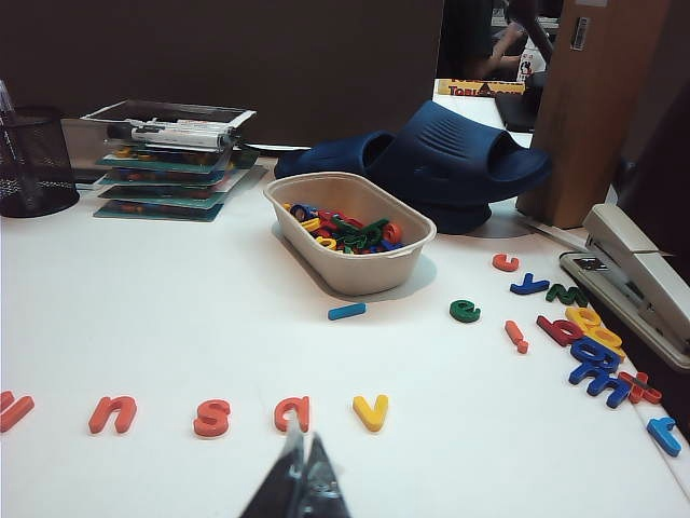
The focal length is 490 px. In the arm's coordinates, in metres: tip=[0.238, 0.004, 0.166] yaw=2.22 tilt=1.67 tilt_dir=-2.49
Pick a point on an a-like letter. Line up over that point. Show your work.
A-like letter: pixel (292, 412)
Where the gripper would land: below the image
Offset right in the image: about -0.025 m
Offset up in the image: about 0.157 m
Image right, in the arm's axes = (cos(yaw), sin(yaw)) = (cos(2.22), sin(2.22)) = (-0.605, 0.797)
Image up, in the arm's axes = (-sin(yaw), cos(yaw)) = (-0.797, -0.605)
Move = offset right * image right + offset up * image up = -0.025 * (-0.605, 0.797) + 0.157 * (-0.797, -0.605) = (-0.110, -0.115) m
Goal = tip + move = (0.238, 0.004) + (-0.110, -0.115) = (0.128, -0.111) m
Length of the move = sqrt((-0.110)^2 + (-0.115)^2) = 0.159 m
Lined up before the move (within 0.02 m)? 0.159 >= 0.02, so no
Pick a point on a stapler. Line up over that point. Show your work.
Stapler: pixel (636, 271)
Where the gripper would land: below the image
Offset right in the image: about 0.229 m
Offset up in the image: about 0.273 m
Image right, in the arm's axes = (cos(yaw), sin(yaw)) = (cos(2.22), sin(2.22)) = (-0.605, 0.797)
Image up, in the arm's axes = (-sin(yaw), cos(yaw)) = (-0.797, -0.605)
Move = offset right * image right + offset up * image up = 0.229 * (-0.605, 0.797) + 0.273 * (-0.797, -0.605) = (-0.356, 0.017) m
Goal = tip + move = (0.238, 0.004) + (-0.356, 0.017) = (-0.118, 0.021) m
Length of the move = sqrt((-0.356)^2 + 0.017^2) = 0.356 m
Lined up before the move (within 0.02 m)? 0.356 >= 0.02, so no
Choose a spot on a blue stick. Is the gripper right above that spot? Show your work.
Blue stick: pixel (345, 311)
Where the gripper would land: below the image
Offset right in the image: about 0.004 m
Offset up in the image: about 0.260 m
Image right, in the arm's axes = (cos(yaw), sin(yaw)) = (cos(2.22), sin(2.22)) = (-0.605, 0.797)
Image up, in the arm's axes = (-sin(yaw), cos(yaw)) = (-0.797, -0.605)
Move = offset right * image right + offset up * image up = 0.004 * (-0.605, 0.797) + 0.260 * (-0.797, -0.605) = (-0.210, -0.154) m
Goal = tip + move = (0.238, 0.004) + (-0.210, -0.154) = (0.028, -0.150) m
Length of the move = sqrt((-0.210)^2 + (-0.154)^2) = 0.260 m
Lined up (within 0.02 m)? 0.260 >= 0.02, so no
